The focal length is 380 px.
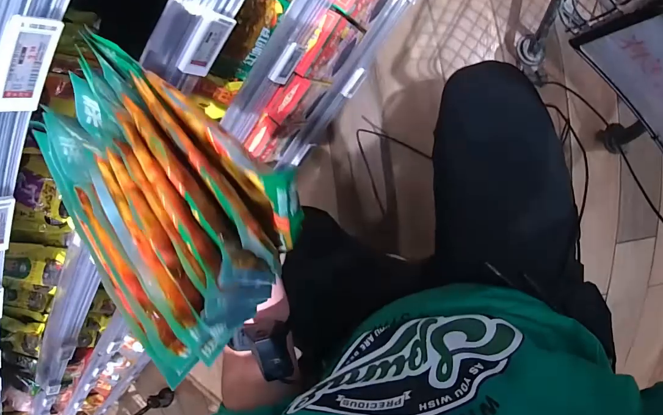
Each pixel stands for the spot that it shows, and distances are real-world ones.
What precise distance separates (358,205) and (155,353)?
0.75 m

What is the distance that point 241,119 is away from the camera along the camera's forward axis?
1.907ft

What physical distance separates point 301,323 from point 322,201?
410mm

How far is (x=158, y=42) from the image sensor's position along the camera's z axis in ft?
1.05

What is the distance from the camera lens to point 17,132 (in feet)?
0.66

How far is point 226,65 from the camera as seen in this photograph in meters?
0.50

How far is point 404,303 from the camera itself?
435 mm

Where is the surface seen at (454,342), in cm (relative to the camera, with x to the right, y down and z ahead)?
(11.7, 12.3, 31.8)

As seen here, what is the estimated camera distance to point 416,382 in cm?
31.2

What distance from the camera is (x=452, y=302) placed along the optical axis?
400 millimetres

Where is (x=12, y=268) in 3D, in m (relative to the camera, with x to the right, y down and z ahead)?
(-0.429, 0.099, 0.373)

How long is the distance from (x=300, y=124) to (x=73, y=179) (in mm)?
550

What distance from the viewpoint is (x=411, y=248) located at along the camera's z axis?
3.011ft

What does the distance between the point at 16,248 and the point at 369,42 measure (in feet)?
2.37

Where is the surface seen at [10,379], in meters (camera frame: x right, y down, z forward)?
(-0.749, 0.468, 0.601)

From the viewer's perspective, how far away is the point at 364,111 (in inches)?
33.65

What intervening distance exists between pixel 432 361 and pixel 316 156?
66.6cm
